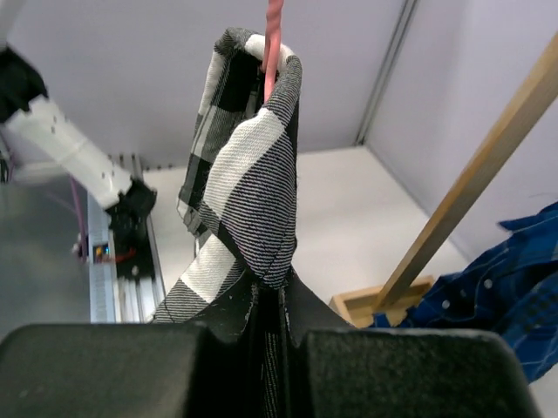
| depth order the point at x=46, y=109 vs the point at x=428, y=50 - farther | the point at x=428, y=50 |
| camera depth of the point at x=404, y=33 | 0.944 metres |
| depth at the point at x=338, y=170 | 1.026 metres |
| the point at x=67, y=273 to the point at x=428, y=50 dist | 0.991 metres |
| distance from the point at x=338, y=170 to the point at x=92, y=69 | 0.680 metres |
